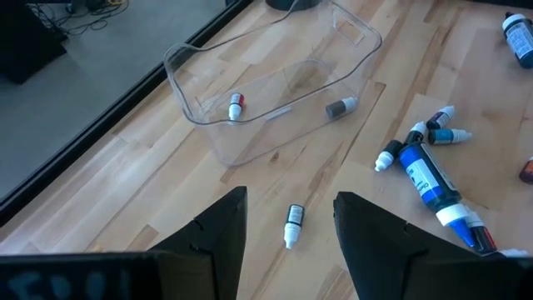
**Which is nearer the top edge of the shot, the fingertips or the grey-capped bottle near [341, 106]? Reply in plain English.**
The grey-capped bottle near [341, 106] is closer to the top edge than the fingertips.

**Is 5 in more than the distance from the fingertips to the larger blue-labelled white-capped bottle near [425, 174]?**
nope

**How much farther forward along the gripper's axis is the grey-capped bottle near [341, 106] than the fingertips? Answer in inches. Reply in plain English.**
Approximately 11.5 in.

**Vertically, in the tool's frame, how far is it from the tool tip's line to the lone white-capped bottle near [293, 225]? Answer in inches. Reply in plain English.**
Around 4.8 in down, I think.

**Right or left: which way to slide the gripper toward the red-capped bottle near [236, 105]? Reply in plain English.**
My answer: left.

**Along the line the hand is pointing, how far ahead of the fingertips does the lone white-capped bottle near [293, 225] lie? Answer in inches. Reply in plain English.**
Roughly 6.2 in ahead of the tips.

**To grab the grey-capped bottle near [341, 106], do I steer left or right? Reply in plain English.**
Right, I think.

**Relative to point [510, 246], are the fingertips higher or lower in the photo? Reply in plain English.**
In the photo, the fingertips appear higher than point [510, 246].

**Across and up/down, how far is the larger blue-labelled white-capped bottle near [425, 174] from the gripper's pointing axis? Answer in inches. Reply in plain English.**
Move 6.4 in right and 2.7 in down.

